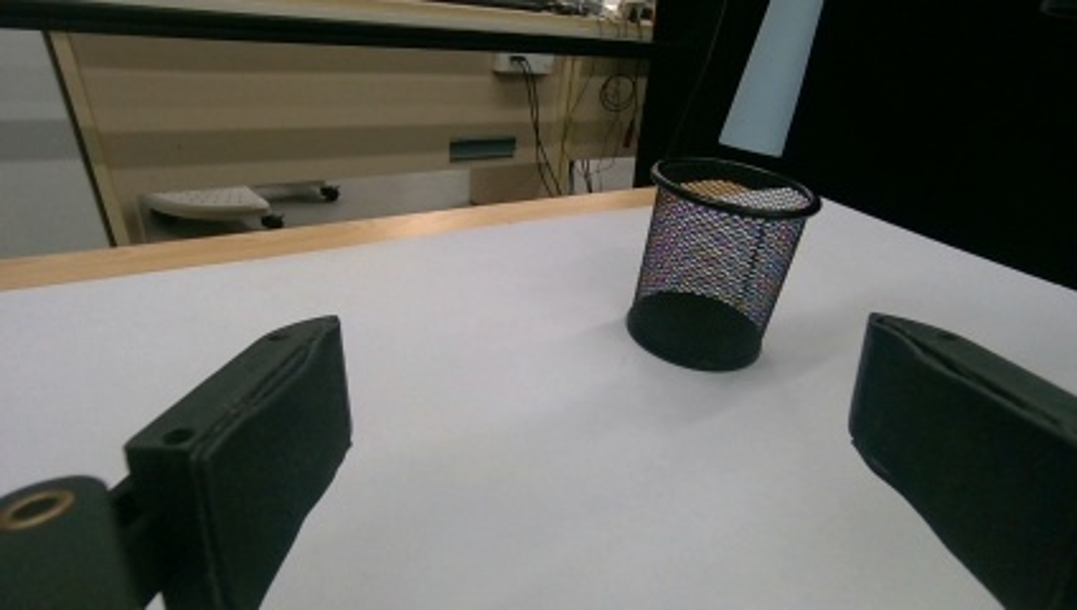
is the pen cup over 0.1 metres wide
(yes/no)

No.

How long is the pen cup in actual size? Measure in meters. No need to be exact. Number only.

0.13

